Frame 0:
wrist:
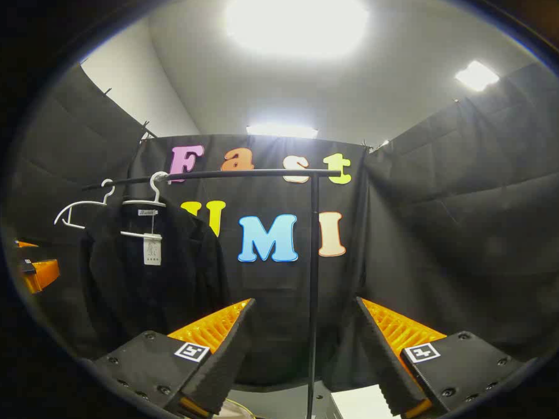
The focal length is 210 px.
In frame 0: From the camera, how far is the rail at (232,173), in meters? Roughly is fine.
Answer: ~0.45 m.
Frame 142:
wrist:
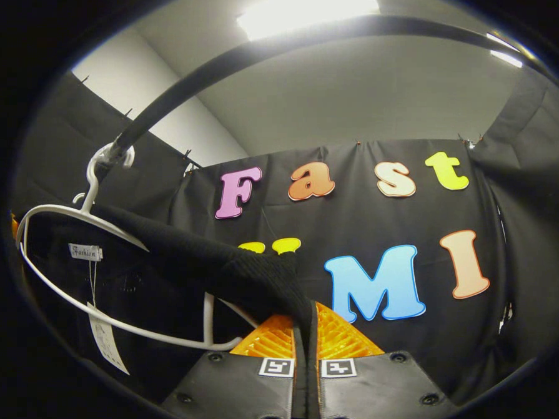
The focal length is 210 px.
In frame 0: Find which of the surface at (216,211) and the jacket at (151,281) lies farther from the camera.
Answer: The surface at (216,211).
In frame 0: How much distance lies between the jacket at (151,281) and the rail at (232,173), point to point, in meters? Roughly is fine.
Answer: ~0.40 m.
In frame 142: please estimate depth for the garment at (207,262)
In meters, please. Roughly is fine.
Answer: ~0.12 m.
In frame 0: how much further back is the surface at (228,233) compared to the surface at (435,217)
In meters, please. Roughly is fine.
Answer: ~0.51 m.
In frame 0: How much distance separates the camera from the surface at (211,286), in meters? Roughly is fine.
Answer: ~0.51 m.
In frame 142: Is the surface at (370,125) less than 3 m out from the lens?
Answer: Yes.
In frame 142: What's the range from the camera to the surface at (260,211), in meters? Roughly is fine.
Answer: ~0.95 m.
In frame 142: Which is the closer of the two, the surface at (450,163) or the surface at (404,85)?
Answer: The surface at (450,163).
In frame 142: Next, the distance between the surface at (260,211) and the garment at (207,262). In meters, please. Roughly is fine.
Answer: ~0.83 m.
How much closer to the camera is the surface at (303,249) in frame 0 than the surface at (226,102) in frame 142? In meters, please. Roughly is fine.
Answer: 0.97 m.
